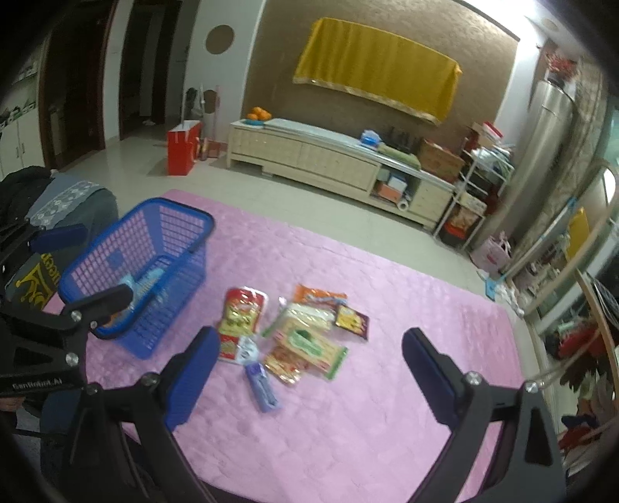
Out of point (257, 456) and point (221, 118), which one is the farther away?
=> point (221, 118)
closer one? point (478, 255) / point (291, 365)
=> point (291, 365)
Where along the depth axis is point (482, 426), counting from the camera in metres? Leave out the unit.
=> 0.043
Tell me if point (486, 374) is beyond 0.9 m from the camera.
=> no
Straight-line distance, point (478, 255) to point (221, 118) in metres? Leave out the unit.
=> 2.458
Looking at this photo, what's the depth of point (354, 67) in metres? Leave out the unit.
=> 1.251
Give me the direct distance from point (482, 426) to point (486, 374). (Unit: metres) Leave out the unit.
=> 0.540
